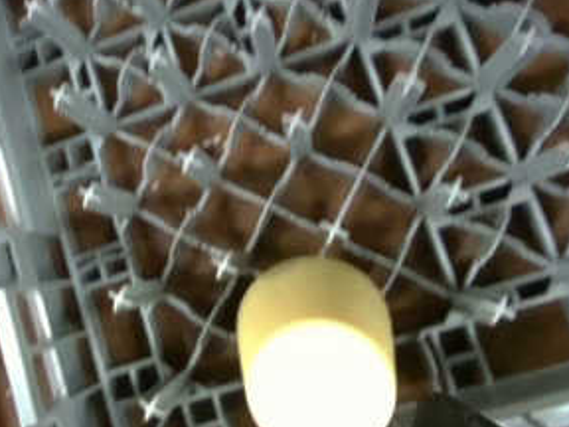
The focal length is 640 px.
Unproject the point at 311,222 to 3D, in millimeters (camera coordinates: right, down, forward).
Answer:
(13, 5, 379)

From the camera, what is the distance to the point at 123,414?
14.68 inches

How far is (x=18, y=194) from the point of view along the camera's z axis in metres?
0.334

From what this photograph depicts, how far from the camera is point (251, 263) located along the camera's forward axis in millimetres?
381

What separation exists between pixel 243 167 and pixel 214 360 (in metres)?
0.116

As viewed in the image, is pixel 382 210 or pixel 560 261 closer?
pixel 560 261

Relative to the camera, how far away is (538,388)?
343mm

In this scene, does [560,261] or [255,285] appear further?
[560,261]

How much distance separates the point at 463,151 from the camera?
37.1 centimetres

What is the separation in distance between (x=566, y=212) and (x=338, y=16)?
163 millimetres

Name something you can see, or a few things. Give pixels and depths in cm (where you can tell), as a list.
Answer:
- yellow cup (317, 354): 24.9 cm
- grey rack (184, 68)

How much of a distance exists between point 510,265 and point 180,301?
0.596 ft

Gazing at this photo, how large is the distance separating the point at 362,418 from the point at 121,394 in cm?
18.2

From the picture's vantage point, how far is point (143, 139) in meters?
0.388

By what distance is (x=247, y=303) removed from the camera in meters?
0.301

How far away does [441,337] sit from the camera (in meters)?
0.369

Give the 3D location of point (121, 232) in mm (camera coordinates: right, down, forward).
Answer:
(-98, 11, 374)

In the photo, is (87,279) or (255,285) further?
(87,279)
